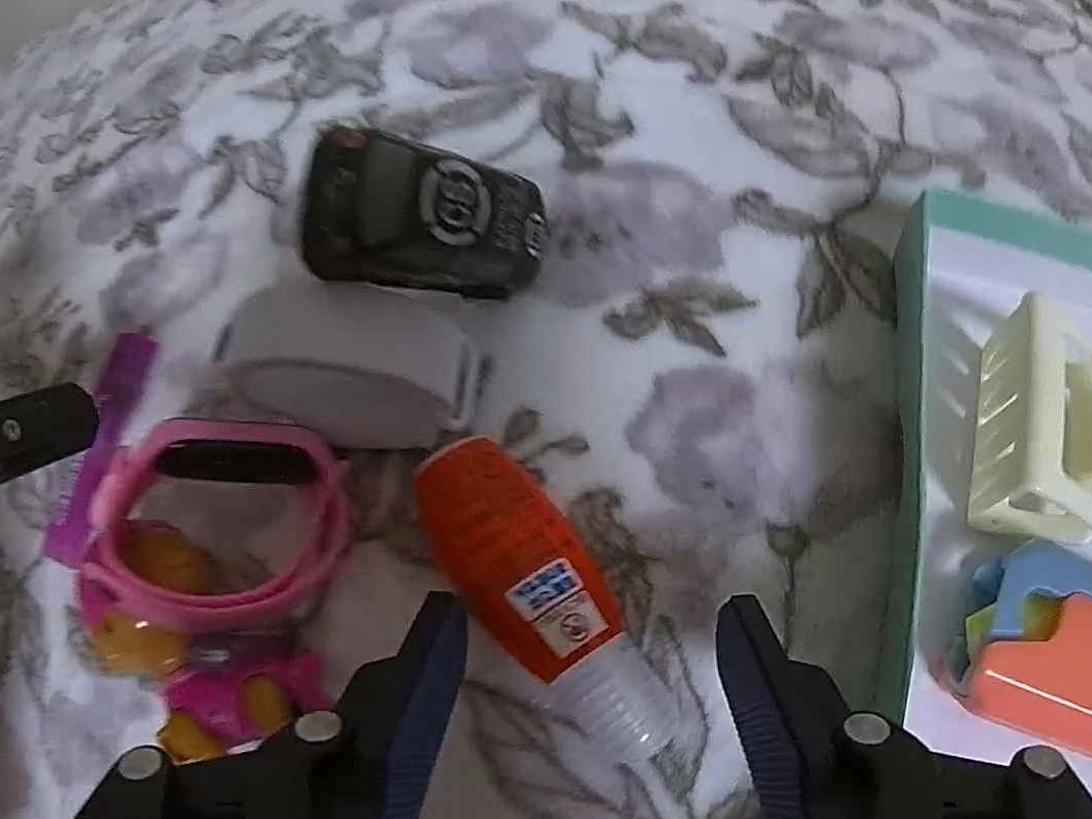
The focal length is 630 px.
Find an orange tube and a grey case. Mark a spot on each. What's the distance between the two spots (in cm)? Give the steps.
Orange tube: pixel (524, 550), depth ≈ 12.4 cm
Grey case: pixel (349, 376), depth ≈ 12.4 cm
Offset across the image ≈ 5.1 cm
Depth offset = 12.4 - 12.4 = 0.0 cm
Straight-line distance = √(offset across the image² + depth offset²) = √(5.1² + 0.0²) = 5.1 cm
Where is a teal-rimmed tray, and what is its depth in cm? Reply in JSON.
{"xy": [911, 437], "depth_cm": 12.1}
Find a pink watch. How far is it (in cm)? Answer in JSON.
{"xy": [217, 528], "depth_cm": 15.3}
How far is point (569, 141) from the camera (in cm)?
18.8
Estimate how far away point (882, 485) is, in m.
0.140
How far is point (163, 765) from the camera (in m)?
0.063
